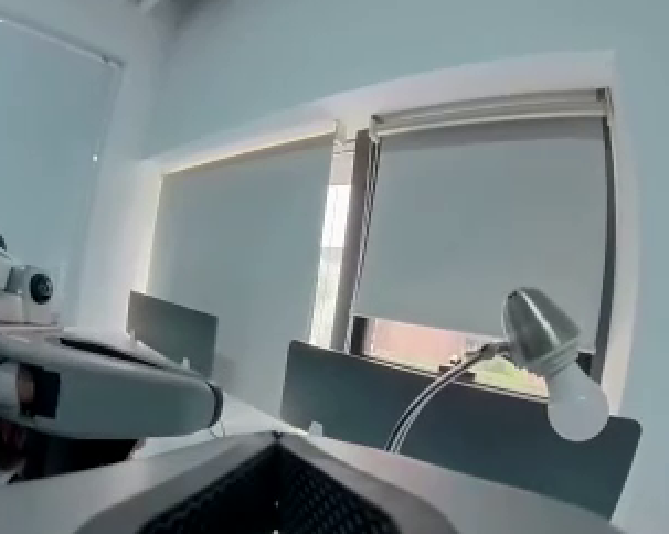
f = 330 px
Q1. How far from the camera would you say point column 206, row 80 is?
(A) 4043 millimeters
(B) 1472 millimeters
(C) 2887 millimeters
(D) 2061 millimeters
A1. B

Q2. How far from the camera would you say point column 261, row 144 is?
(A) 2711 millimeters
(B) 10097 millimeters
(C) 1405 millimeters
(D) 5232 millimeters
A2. C

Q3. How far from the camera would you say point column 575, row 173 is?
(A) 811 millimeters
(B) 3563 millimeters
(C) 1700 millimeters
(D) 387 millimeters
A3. A

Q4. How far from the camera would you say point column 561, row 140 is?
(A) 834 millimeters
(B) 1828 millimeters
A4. A

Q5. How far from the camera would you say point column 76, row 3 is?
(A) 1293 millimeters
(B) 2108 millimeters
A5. A

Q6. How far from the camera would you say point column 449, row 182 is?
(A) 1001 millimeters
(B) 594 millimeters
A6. A

